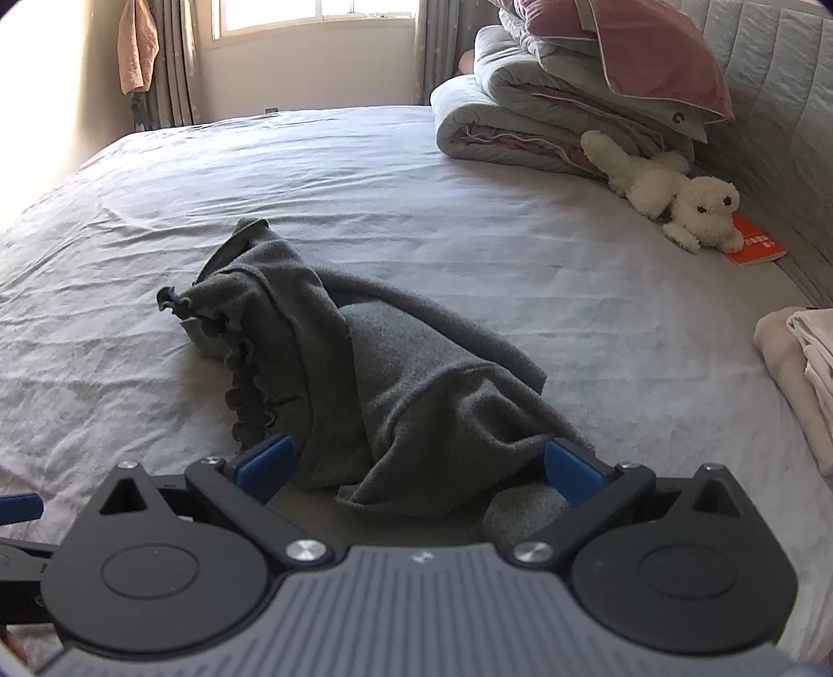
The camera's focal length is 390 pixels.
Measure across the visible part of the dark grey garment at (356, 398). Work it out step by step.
True span ≈ 13.9 cm
Opposite edges: (312, 489), (408, 293)
Span in pixels = √((408 - 312)² + (489 - 293)²) = 218 px
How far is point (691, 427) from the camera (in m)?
0.248
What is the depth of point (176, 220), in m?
0.491
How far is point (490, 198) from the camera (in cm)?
54.7
